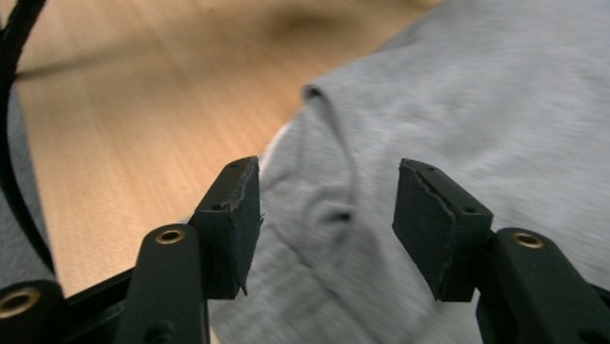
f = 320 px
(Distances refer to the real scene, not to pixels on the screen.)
How far are the point at (584, 105) and the point at (102, 250) from each other? Reply in plain English. -> I'd say 10.3 inches.
The point at (430, 38) from the point at (378, 225), distance? Reply in plain English. -> Around 6.1 inches, point to point.
whats closer to the camera the point at (584, 105) or the point at (378, 225)
Reply in plain English. -> The closer one is the point at (378, 225).
